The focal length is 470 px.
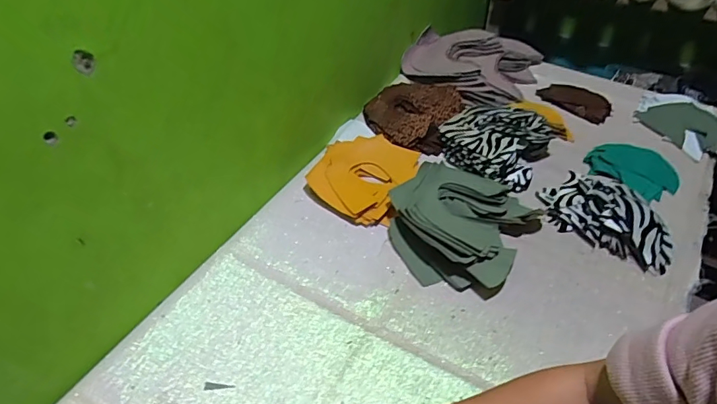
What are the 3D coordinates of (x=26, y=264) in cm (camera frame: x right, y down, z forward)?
(-33.0, 6.2, 46.0)

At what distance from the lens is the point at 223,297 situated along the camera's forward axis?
0.646 m

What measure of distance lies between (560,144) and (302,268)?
1.651ft

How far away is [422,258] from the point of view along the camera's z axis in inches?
26.61

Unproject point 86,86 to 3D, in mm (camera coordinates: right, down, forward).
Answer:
(-262, -110, 458)

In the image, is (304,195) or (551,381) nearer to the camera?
(551,381)

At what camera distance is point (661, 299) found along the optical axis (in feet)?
2.098

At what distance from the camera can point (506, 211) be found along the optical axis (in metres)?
0.700

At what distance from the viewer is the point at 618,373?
32.4 cm

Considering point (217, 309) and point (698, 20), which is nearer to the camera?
point (217, 309)

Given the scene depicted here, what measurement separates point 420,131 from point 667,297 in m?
0.451

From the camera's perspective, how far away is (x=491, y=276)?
2.081 ft

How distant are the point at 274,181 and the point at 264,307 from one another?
228 millimetres

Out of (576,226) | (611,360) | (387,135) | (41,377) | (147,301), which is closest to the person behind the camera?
(611,360)

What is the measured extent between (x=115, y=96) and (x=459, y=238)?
1.493 ft

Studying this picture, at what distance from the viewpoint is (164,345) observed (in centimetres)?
60.1

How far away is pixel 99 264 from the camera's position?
1.783 ft

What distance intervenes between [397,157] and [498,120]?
0.188 meters

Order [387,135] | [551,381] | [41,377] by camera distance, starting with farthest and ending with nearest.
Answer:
[387,135] > [41,377] > [551,381]

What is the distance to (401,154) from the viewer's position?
2.698 ft

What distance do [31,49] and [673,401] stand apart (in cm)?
55.9

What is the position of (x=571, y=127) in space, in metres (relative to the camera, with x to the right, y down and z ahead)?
(0.393, -0.136, 0.880)

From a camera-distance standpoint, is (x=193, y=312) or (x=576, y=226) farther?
(x=576, y=226)
